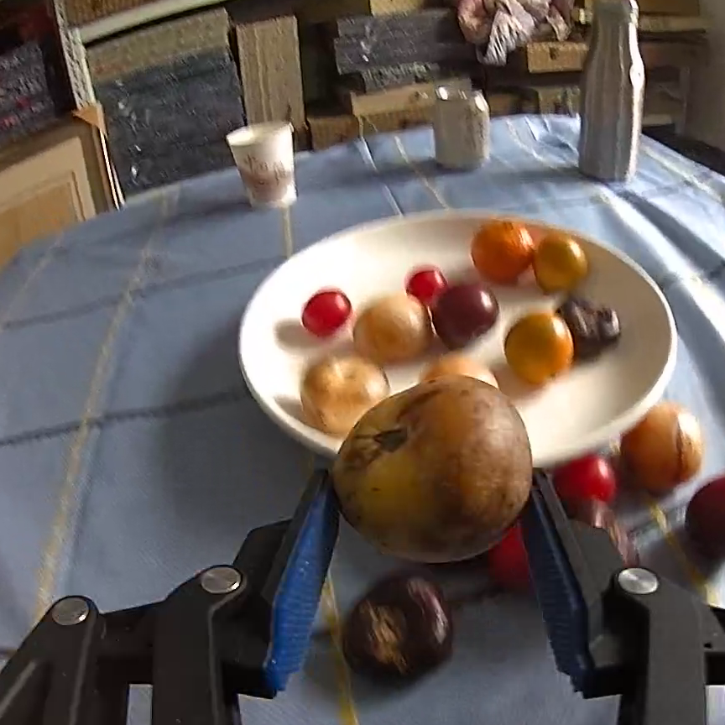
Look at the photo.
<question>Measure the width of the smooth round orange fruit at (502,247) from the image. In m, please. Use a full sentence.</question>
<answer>The smooth round orange fruit at (502,247) is roughly 0.044 m across.</answer>
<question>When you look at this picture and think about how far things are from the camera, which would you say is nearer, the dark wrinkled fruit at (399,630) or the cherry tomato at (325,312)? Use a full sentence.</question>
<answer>Of the cherry tomato at (325,312) and the dark wrinkled fruit at (399,630), the one nearer the lens is the dark wrinkled fruit.</answer>
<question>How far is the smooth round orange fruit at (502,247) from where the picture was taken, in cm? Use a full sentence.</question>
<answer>The distance from the camera to the smooth round orange fruit at (502,247) is 34.8 cm.</answer>
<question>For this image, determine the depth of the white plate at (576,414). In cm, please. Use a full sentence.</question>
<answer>From the viewpoint of this photo, the white plate at (576,414) is 26.2 cm away.</answer>
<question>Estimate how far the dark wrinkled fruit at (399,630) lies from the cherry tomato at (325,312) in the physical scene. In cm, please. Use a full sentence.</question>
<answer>The 3D distance between the cherry tomato at (325,312) and the dark wrinkled fruit at (399,630) comes to 19.5 cm.</answer>
